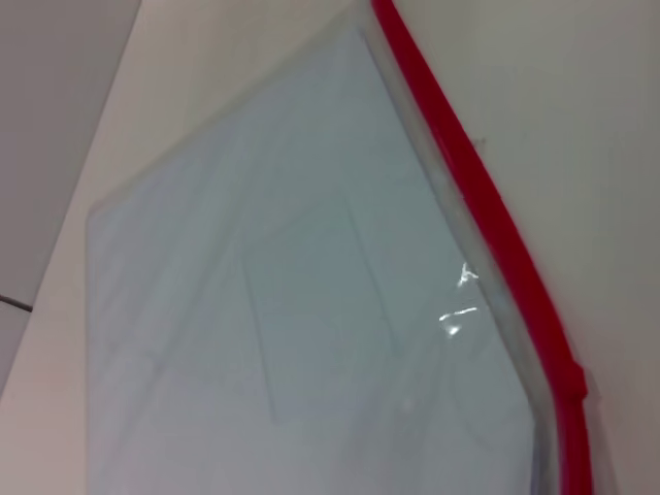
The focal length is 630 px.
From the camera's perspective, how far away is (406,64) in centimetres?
26.1

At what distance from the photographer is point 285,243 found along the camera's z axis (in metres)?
0.268

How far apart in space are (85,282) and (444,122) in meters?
0.230

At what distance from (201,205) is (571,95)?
18.1 cm

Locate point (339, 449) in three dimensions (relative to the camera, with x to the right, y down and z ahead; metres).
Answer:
(0.006, 0.069, 0.217)

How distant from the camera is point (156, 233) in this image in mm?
332

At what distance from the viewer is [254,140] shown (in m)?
0.308

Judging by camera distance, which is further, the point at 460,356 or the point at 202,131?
the point at 202,131

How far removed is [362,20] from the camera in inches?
11.28

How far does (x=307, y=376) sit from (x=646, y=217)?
12.6 centimetres

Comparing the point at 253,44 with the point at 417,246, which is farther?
the point at 253,44

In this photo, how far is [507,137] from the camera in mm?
219

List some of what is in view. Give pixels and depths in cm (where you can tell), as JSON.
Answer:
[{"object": "zipper", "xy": [485, 221]}, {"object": "red document bag", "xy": [300, 310], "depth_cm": 24.9}]

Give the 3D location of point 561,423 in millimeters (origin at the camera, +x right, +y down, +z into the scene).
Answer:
(66, 48, 175)

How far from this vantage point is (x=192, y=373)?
0.911 ft

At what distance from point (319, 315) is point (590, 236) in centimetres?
10.1

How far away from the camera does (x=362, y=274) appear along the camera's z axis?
0.773 ft
